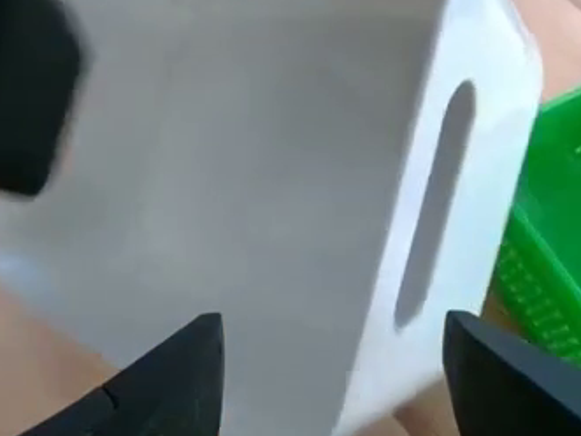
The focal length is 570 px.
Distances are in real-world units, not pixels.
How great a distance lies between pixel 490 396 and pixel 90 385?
0.230 meters

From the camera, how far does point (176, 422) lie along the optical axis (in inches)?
2.80

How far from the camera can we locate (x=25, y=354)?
0.270m

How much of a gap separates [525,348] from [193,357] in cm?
5.1

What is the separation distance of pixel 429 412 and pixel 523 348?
0.218 meters

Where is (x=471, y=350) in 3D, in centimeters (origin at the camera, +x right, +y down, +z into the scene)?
(2.9, 2.2, 9.2)

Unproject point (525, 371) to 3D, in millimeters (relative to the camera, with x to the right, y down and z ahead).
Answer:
(32, 21, 78)

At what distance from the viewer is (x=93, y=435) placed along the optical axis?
5.9 centimetres

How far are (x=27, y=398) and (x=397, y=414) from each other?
0.181 meters

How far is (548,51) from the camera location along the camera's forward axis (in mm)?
405

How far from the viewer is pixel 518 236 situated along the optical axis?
0.270m

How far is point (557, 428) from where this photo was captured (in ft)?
0.226

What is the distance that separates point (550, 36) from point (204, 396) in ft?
1.357

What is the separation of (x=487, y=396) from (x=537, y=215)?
0.281 meters

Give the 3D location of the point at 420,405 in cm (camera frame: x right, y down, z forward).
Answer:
(6.6, 9.6, 28.8)

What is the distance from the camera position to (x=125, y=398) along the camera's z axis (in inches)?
2.68

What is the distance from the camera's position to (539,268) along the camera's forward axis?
0.869ft

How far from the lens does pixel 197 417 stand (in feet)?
0.265
